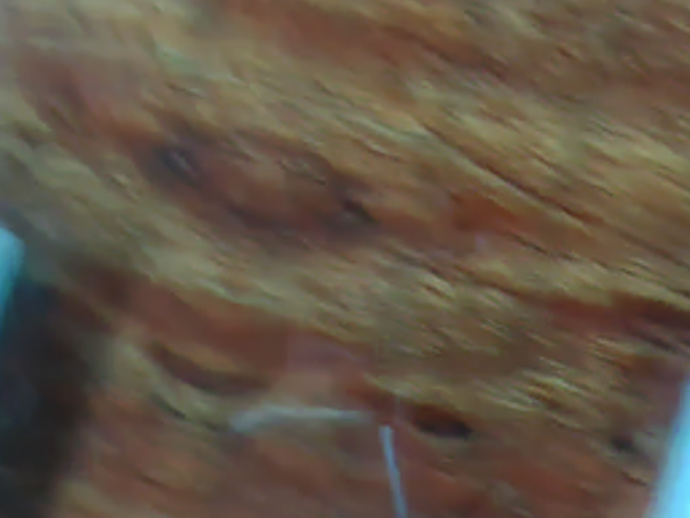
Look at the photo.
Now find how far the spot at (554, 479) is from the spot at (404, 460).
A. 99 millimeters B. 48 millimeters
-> B
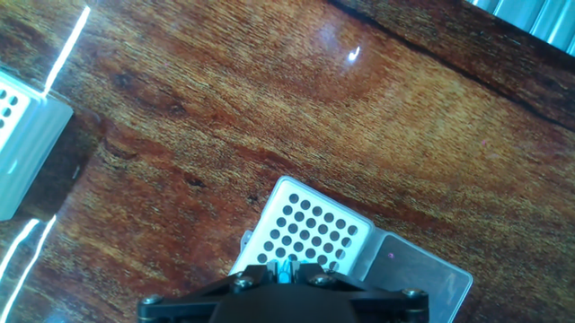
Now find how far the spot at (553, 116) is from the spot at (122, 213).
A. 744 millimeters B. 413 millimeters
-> B
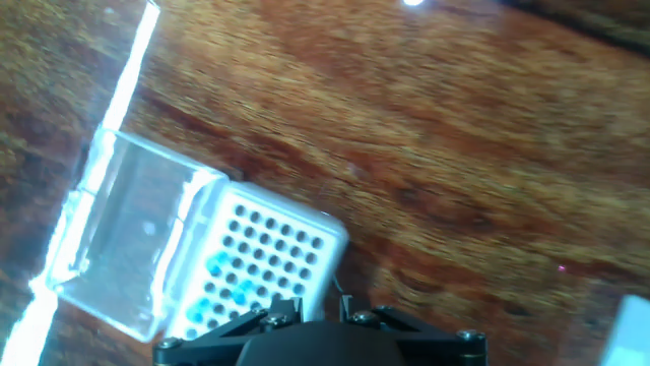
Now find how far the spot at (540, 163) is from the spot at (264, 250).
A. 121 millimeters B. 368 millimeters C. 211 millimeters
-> C
